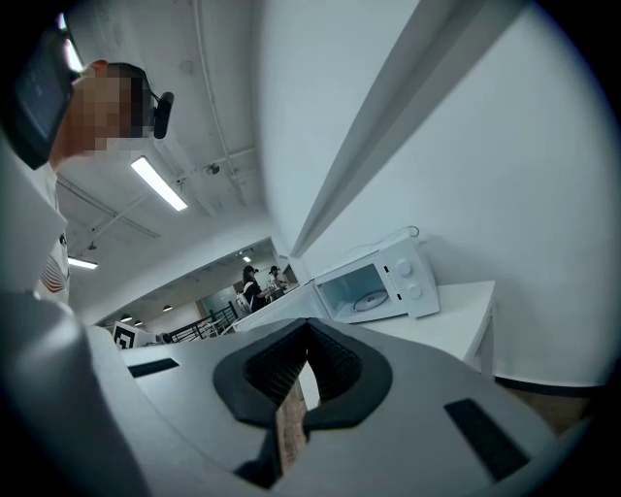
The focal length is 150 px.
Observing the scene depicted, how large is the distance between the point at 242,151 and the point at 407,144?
229.3cm

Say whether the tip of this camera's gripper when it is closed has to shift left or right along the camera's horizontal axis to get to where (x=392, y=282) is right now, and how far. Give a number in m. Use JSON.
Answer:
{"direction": "right", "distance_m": 0.268}

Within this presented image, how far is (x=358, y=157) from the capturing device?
70.2 centimetres

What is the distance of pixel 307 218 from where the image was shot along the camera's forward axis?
136.8 centimetres

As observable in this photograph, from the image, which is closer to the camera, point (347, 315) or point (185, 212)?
point (347, 315)

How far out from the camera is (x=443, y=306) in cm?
34.8

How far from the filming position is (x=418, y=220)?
0.571 m

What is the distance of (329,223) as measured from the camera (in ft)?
4.419

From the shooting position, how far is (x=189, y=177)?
6.151 ft

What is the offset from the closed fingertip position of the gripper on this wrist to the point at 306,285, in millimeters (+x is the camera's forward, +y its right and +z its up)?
(509, -17, -112)

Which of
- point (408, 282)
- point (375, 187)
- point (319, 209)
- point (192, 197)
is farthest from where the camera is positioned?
point (192, 197)

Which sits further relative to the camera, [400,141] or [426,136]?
[400,141]

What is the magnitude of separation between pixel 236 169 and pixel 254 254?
3.156 metres

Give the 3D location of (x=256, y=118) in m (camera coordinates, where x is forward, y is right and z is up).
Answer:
(1.365, -0.660, 1.540)

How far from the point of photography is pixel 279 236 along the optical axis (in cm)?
337.5

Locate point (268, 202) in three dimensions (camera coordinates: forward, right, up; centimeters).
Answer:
(280.3, -86.9, 90.2)

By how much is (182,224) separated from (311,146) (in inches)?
149.18

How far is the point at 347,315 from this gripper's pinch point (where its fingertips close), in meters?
0.574

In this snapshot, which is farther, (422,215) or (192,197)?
(192,197)

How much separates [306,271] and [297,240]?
4.376ft

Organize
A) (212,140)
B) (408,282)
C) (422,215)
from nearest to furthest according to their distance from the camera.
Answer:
(408,282) → (422,215) → (212,140)

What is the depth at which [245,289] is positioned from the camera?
2742mm

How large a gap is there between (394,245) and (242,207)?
144.36 inches

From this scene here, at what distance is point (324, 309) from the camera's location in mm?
628

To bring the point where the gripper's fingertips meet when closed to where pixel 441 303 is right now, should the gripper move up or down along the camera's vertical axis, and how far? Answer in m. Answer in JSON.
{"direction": "down", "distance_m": 0.130}

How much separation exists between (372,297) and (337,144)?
0.734 metres

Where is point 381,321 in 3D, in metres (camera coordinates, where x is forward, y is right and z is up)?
(0.488, 0.264, -0.280)
